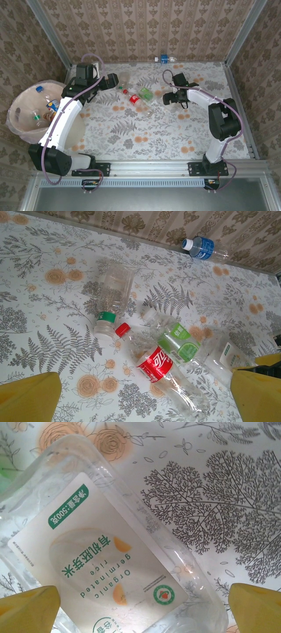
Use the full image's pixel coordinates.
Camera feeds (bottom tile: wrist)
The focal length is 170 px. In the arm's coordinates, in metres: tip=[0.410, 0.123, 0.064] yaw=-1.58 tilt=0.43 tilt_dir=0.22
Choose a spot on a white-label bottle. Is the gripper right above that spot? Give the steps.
White-label bottle: pixel (101, 554)
Where the gripper would land: (143, 592)
Error right in the picture ≈ -0.022 m
Error up in the picture ≈ 0.022 m
Picture right, in the arm's axes = (cos(yaw), sin(yaw)) = (cos(-1.58), sin(-1.58)) = (-0.009, -1.000)
Picture up, in the arm's axes = (-sin(yaw), cos(yaw)) = (1.000, -0.009)
Move = error right × picture right + error up × picture up = -0.022 × (-0.009, -1.000) + 0.022 × (1.000, -0.009) = (0.022, 0.022) m
Target = tip + move = (0.410, 0.123) + (0.022, 0.022) = (0.432, 0.145) m
Length of the move = √(0.022² + 0.022²) = 0.031 m
Lined up (within 0.02 m)? 0.031 ≥ 0.02, so no
